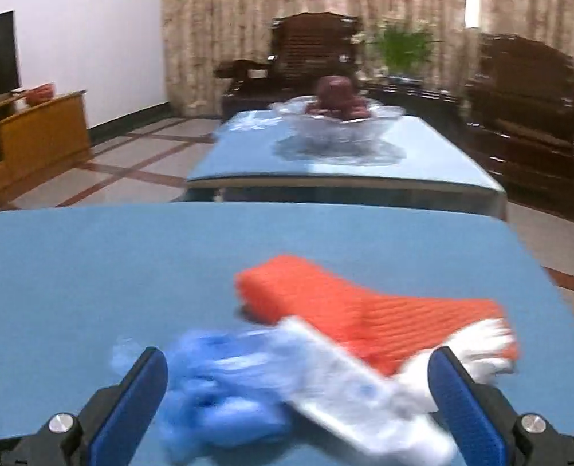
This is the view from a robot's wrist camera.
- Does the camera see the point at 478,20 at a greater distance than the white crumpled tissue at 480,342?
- Yep.
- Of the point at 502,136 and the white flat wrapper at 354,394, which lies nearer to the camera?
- The white flat wrapper at 354,394.
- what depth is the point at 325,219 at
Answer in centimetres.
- 45.4cm.
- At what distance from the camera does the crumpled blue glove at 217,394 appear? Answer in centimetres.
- 19.3cm.
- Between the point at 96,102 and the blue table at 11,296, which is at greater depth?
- The point at 96,102.
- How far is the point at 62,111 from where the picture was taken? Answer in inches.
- 88.8in.
